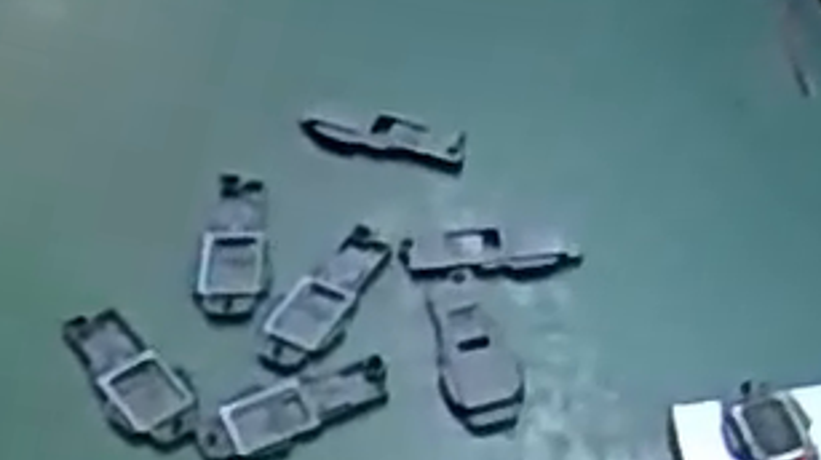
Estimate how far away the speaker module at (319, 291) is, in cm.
37.9
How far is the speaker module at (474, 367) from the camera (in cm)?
37.0
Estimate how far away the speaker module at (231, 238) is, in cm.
38.6
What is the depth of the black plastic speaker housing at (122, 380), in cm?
36.3
